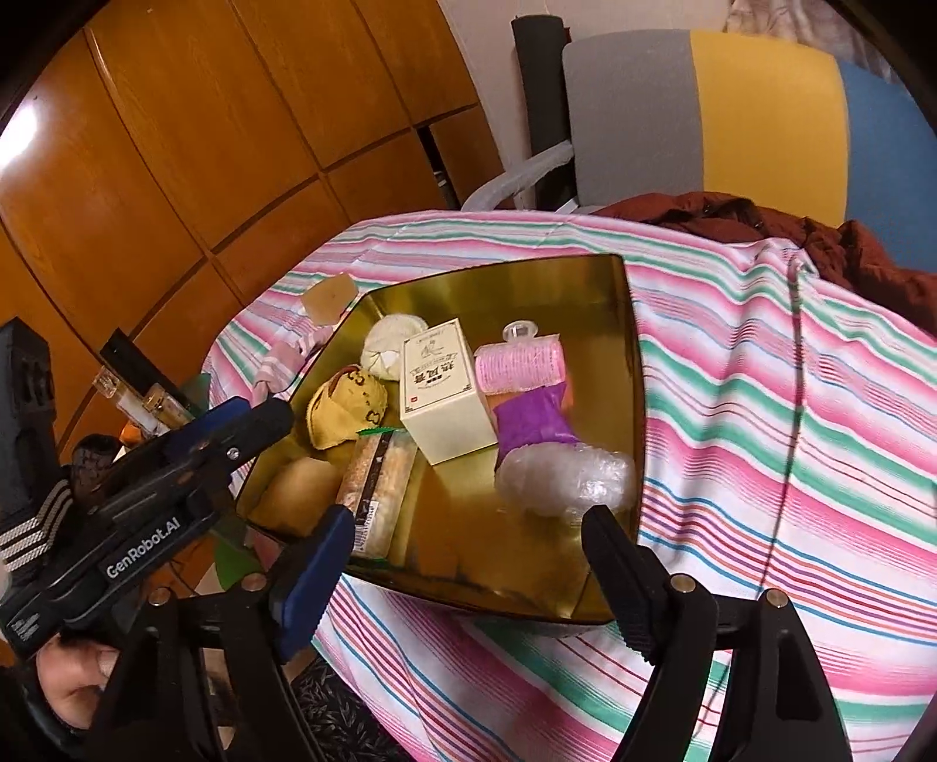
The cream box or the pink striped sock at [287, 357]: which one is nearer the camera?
cream box
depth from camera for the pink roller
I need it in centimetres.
25.6
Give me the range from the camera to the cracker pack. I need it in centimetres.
23.3
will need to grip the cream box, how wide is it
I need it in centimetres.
5.1
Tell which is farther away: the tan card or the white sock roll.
tan card
